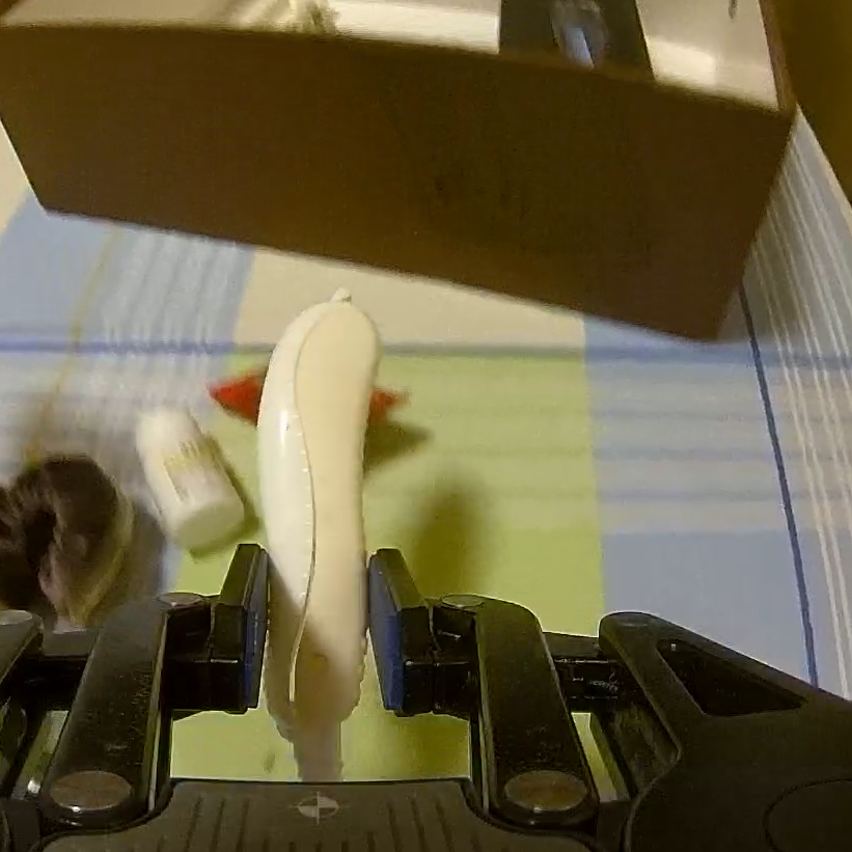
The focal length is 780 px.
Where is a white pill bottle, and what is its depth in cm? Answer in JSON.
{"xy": [188, 466], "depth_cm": 26.4}
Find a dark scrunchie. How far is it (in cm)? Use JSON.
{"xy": [45, 530], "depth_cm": 25.0}
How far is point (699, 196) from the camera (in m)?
0.239
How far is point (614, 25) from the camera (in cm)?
36.6
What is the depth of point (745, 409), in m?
0.277
